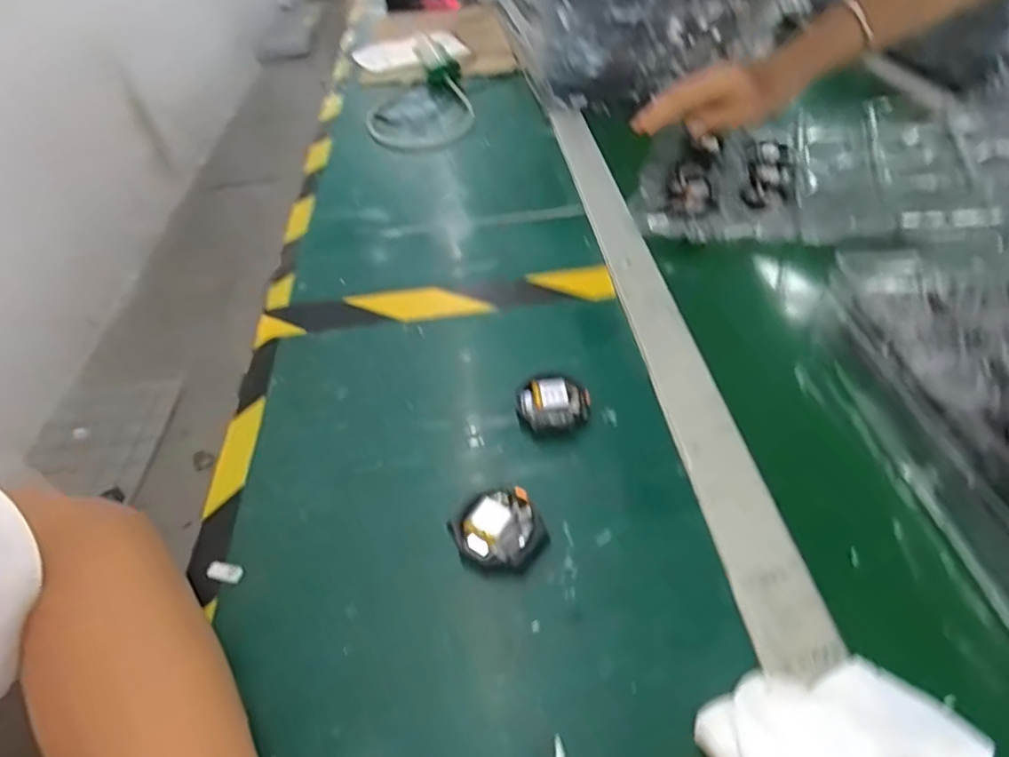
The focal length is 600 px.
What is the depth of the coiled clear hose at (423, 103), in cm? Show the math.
Opposite edges: (371, 137), (460, 72)
Real size ~ 14.7 cm
Apparent size = sqrt((460 - 371)**2 + (137 - 72)**2) = 110 px
Distance from the camera = focal length * real size / apparent size = 600 * 14.7 / 110 = 80.2 cm
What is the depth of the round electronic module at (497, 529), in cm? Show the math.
Opposite edges: (447, 528), (547, 528)
Real size ~ 5.7 cm
Apparent size = 547 - 447 = 100 px
Distance from the camera = focal length * real size / apparent size = 600 * 5.7 / 100 = 34.2 cm
